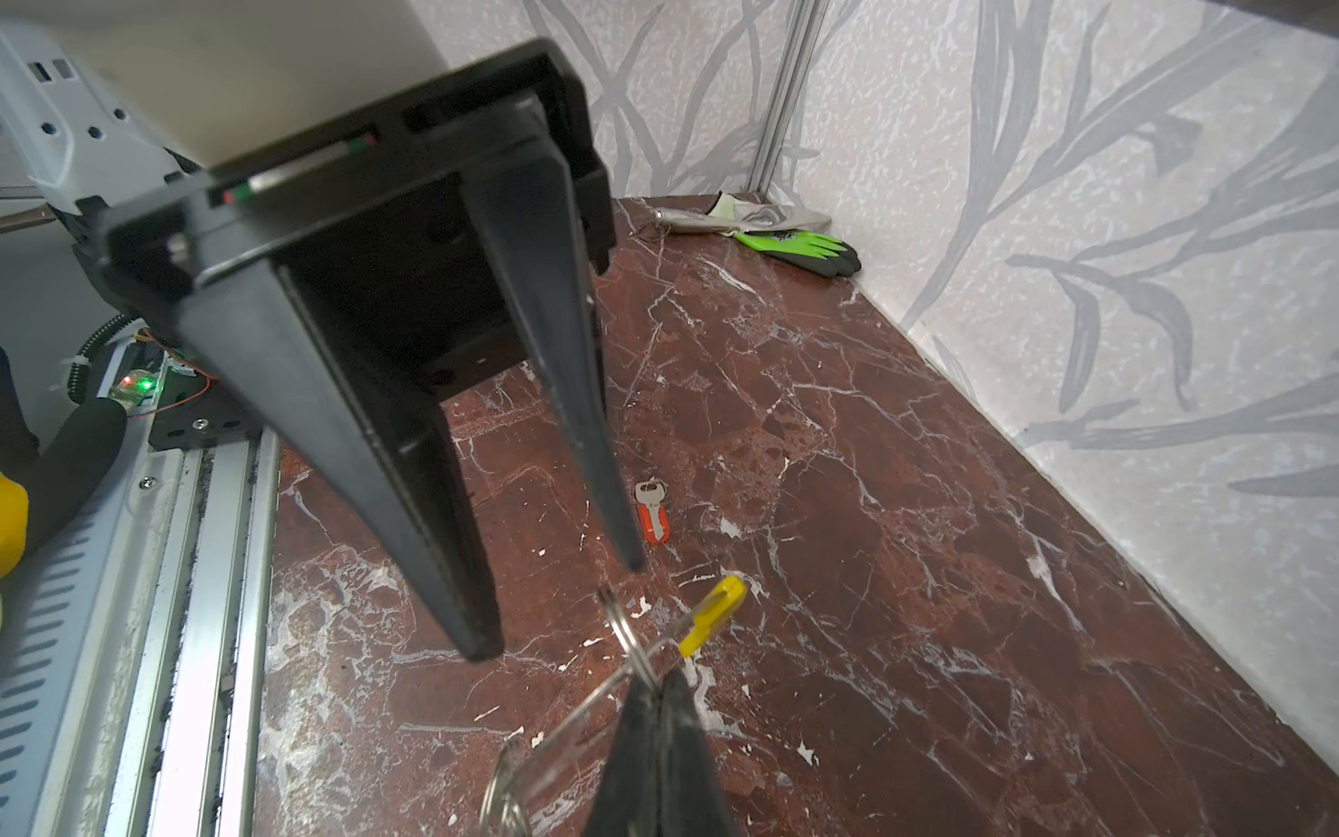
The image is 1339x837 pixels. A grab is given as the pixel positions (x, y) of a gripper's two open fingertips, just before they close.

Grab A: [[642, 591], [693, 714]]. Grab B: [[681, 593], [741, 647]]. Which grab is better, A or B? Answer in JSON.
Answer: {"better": "B", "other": "slips"}

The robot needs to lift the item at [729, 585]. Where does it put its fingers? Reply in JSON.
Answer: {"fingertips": [[678, 596], [730, 658]]}

